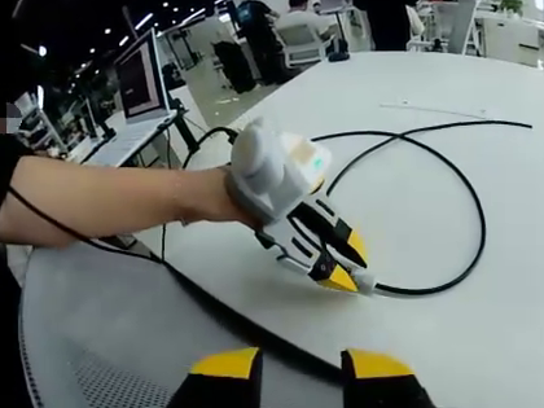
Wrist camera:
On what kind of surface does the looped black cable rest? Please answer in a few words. A white tabletop.
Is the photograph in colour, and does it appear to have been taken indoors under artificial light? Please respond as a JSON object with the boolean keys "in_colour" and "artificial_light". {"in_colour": true, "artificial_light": true}
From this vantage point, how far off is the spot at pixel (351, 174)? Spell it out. forty-five centimetres
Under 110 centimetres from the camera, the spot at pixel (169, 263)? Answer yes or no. yes
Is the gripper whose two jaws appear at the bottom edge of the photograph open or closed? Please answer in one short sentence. The gripper at the bottom edge is open.
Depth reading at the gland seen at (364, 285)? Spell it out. twenty-nine centimetres
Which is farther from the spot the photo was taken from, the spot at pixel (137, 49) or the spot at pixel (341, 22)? the spot at pixel (341, 22)
